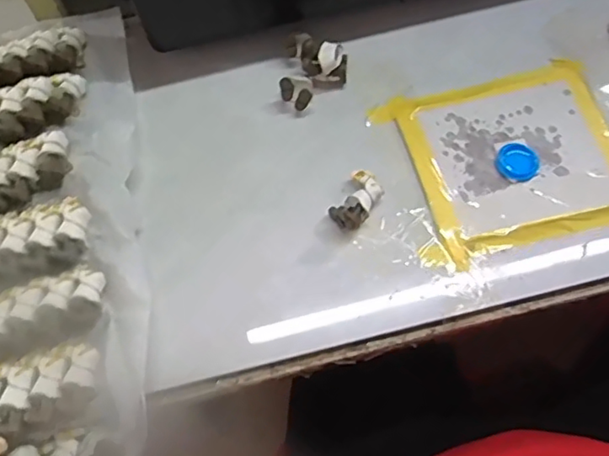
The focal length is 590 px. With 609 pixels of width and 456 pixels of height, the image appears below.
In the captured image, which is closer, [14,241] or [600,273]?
[14,241]

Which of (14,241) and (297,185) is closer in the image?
(14,241)

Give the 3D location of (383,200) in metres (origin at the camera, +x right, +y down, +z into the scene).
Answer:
(0.057, -0.020, 0.428)

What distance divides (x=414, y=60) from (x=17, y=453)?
386mm

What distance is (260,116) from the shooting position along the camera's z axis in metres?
0.461

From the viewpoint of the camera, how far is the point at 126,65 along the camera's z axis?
1.495 feet

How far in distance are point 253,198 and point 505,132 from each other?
0.196 meters

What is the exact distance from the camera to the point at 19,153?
393 mm

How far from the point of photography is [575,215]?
421 millimetres

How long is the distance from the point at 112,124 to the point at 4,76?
0.268 ft

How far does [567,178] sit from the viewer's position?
17.02 inches

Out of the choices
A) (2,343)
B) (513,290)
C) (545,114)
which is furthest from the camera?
(545,114)

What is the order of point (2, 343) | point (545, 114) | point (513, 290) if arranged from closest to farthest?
point (2, 343) → point (513, 290) → point (545, 114)

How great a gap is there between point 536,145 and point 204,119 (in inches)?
9.87

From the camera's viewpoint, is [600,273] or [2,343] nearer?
[2,343]

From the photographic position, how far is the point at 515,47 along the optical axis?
48.3 cm

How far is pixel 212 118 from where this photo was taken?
0.455 meters

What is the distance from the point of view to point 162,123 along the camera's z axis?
446mm

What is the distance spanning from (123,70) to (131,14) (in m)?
0.045

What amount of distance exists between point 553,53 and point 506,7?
0.184 feet

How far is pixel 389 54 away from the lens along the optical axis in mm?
469

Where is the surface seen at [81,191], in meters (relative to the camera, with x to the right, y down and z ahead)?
(-0.150, -0.025, 0.397)

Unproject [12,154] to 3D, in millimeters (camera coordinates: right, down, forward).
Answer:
(-196, -50, 395)
